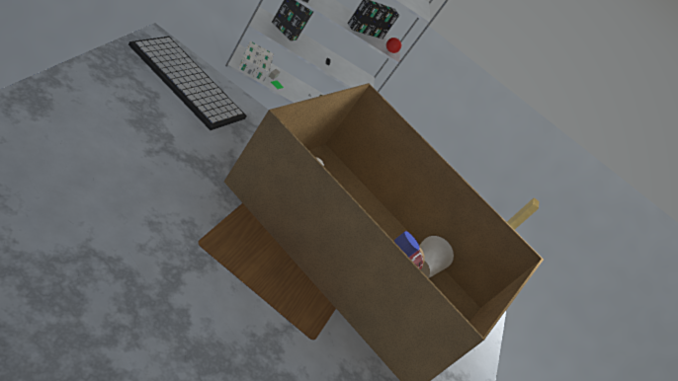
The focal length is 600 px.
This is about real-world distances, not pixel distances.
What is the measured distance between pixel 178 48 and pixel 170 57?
53mm

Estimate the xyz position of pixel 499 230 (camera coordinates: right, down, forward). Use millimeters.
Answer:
(382, 95, 1434)

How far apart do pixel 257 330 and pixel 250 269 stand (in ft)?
0.444

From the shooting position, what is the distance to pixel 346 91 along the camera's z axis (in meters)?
1.433

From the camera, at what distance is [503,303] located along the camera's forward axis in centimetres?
125.6

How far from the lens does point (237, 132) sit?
147.1cm

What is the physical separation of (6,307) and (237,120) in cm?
73.6

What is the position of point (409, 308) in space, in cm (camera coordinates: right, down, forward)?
(13.5, 22.6, 114.9)

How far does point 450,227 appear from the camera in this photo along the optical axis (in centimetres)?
150.4

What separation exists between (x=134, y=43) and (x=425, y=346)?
0.977 meters

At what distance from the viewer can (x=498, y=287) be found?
1.477 metres

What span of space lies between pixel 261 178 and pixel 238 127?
0.888ft

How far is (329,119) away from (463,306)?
1.865ft

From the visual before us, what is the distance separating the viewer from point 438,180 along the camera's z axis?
148.5 cm

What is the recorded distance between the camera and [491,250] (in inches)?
57.45

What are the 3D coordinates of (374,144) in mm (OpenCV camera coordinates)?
(91, -118, 1557)

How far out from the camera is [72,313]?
939 mm

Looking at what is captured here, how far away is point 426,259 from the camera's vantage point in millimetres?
1400
